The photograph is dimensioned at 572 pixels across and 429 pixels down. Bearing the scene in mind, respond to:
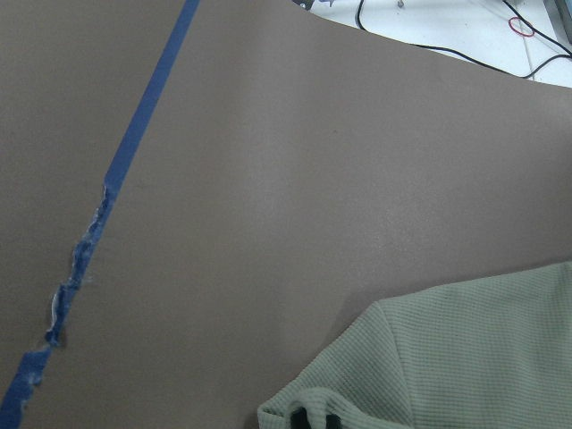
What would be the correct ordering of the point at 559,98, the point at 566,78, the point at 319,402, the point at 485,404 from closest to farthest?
the point at 319,402
the point at 485,404
the point at 559,98
the point at 566,78

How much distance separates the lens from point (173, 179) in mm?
237

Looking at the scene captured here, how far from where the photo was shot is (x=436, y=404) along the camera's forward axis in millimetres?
208

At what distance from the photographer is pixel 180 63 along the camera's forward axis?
280 mm

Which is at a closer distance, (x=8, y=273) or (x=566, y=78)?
(x=8, y=273)

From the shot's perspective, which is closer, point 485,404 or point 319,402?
point 319,402

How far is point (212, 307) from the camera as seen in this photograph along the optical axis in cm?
20.7

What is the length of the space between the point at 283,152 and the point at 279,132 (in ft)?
0.052

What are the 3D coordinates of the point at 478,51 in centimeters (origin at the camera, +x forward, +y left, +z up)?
(55.3, -25.6, 22.1)

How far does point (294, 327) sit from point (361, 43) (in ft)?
0.780

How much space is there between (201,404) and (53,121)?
0.577 ft

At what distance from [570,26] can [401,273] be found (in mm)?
605

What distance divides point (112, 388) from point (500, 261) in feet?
0.753

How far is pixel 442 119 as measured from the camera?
1.023 feet

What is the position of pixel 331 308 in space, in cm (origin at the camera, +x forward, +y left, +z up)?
(22.0, -2.4, -4.9)

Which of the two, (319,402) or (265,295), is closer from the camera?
(319,402)

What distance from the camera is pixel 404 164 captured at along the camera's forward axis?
0.922 ft

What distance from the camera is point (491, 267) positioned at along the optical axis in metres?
0.256

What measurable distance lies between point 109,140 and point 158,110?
0.036 m

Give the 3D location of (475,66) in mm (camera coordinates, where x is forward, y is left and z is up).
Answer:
(354, -161, 128)

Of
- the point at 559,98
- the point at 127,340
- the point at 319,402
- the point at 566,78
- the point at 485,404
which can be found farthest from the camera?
the point at 566,78

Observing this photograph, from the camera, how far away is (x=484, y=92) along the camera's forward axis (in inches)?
13.33

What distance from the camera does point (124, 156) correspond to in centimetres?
23.7
